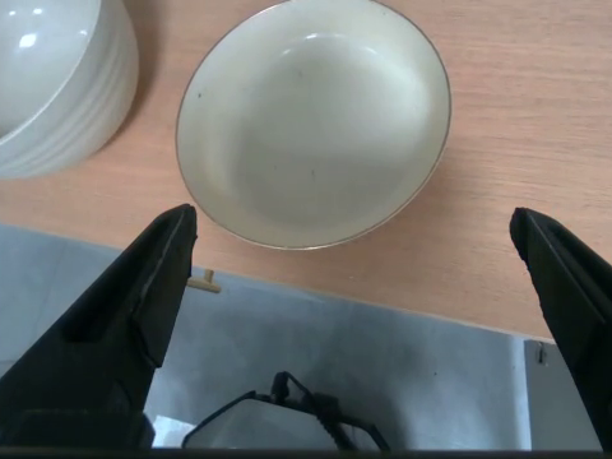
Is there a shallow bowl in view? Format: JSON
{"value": true}

